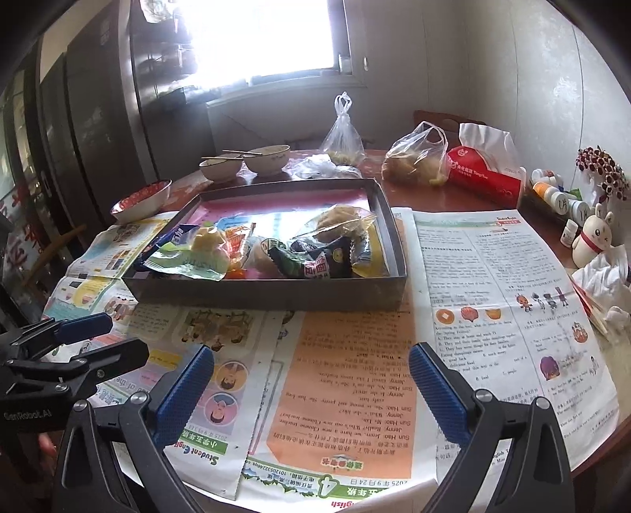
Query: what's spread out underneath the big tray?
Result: Sheets of newspaper are spread out under the tray.
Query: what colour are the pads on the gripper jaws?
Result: The pads on the gripper jaws are blue.
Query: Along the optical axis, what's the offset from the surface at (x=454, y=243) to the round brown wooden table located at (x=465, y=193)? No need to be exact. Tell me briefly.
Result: The gap is 12 centimeters.
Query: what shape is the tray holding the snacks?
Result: Rectangular with raised sides
